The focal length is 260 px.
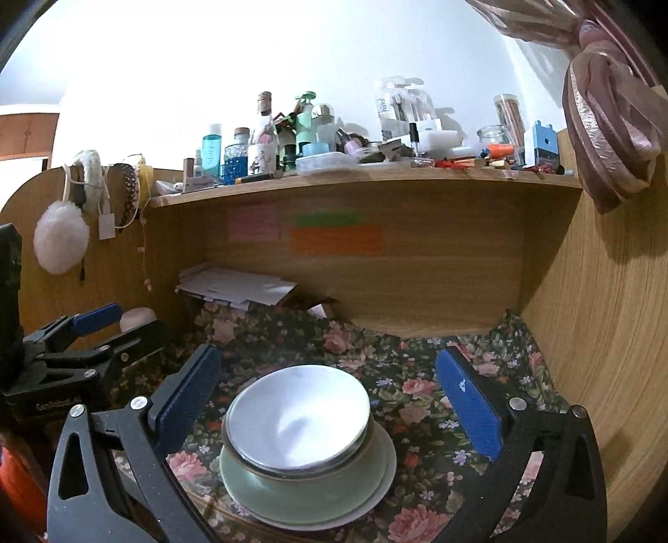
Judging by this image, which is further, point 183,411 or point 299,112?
point 299,112

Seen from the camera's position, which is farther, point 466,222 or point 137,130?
point 137,130

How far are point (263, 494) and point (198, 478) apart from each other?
88mm

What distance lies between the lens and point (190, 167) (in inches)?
16.38

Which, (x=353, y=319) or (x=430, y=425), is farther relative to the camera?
(x=353, y=319)

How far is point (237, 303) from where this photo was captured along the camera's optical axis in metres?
0.47

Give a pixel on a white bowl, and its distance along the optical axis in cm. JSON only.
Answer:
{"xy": [297, 414], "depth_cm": 28.0}

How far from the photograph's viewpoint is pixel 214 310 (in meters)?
0.50

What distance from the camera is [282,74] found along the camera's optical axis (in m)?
0.50

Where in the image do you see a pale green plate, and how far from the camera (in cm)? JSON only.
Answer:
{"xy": [251, 485], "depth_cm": 20.1}

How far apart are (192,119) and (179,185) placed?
35.7 cm

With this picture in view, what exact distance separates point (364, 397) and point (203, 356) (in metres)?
0.19

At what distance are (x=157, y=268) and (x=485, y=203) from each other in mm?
718

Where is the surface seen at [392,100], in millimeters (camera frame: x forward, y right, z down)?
(404, 127, -343)

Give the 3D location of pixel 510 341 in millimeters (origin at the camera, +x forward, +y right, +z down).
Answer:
(452, 406, 144)

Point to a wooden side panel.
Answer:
[606, 334]

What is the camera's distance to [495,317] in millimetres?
489

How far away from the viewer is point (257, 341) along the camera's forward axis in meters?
0.51

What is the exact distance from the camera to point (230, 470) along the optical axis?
21.1 cm

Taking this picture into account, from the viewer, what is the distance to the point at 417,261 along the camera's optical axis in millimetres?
518
